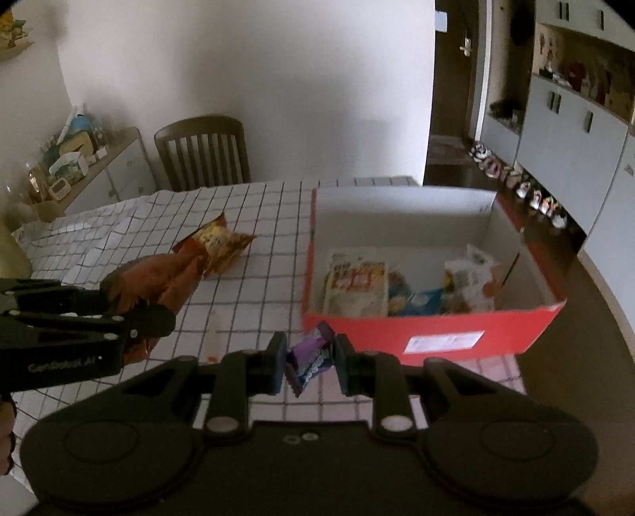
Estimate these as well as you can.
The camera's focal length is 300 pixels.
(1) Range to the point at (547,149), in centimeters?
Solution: I'd estimate 150.2 centimeters.
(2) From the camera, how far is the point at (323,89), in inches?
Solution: Its depth is about 40.0 inches.
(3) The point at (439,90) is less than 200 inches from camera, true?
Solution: Yes.
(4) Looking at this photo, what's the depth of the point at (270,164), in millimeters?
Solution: Roughly 1265 millimeters.
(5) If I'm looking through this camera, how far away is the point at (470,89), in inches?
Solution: 87.8 inches.
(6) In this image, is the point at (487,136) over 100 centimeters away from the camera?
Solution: Yes.
